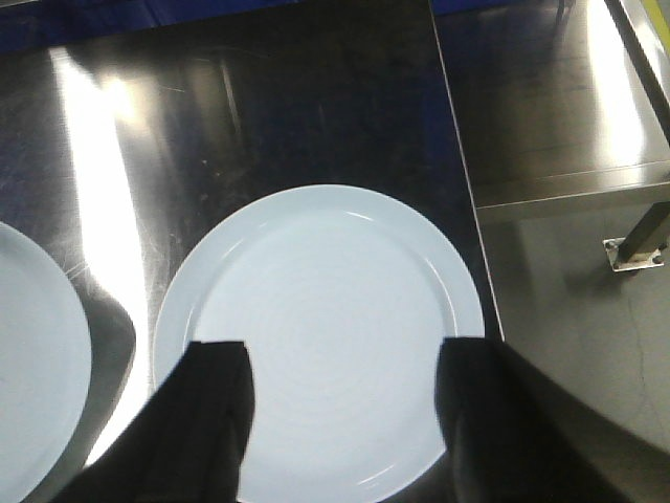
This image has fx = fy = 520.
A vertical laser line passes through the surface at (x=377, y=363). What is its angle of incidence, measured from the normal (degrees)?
1 deg.
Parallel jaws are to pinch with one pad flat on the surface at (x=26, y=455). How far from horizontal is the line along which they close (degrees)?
83 deg.
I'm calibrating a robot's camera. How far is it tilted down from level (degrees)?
62 deg.
